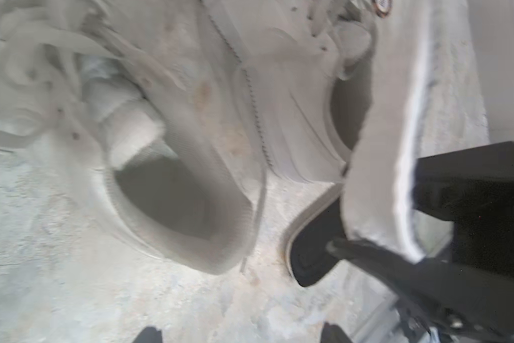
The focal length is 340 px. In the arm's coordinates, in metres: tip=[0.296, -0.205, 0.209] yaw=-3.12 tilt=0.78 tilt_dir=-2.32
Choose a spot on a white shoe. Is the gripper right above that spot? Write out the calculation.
White shoe: pixel (296, 25)
Where the gripper would land: (100, 232)
Error right in the picture ≈ 0.113 m
Error up in the picture ≈ 0.143 m
Picture right, in the arm's axes = (cos(yaw), sin(yaw)) = (cos(-3.12), sin(-3.12)) = (-1.000, -0.022)
Picture up, in the arm's axes = (-sin(yaw), cos(yaw)) = (0.022, -1.000)
Move = error right × picture right + error up × picture up = 0.113 × (-1.000, -0.022) + 0.143 × (0.022, -1.000) = (-0.110, -0.145) m
Target = tip + move = (0.296, -0.205) + (-0.110, -0.145) = (0.186, -0.350) m
Distance to move = √((-0.110)² + (-0.145)²) = 0.182 m
Lined up (within 0.02 m)? 0.182 ≥ 0.02, so no
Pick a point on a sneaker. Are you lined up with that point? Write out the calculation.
Sneaker: pixel (2, 34)
Where the gripper would land: (100, 232)
Error right in the picture ≈ -0.063 m
Error up in the picture ≈ 0.107 m
Picture right, in the arm's axes = (cos(yaw), sin(yaw)) = (cos(-3.12), sin(-3.12)) = (-1.000, -0.022)
Picture up, in the arm's axes = (-sin(yaw), cos(yaw)) = (0.022, -1.000)
Move = error right × picture right + error up × picture up = -0.063 × (-1.000, -0.022) + 0.107 × (0.022, -1.000) = (0.065, -0.106) m
Target = tip + move = (0.296, -0.205) + (0.065, -0.106) = (0.361, -0.311) m
Distance to move = √(0.065² + (-0.106)²) = 0.124 m
Lined up (within 0.02 m)? 0.124 ≥ 0.02, so no
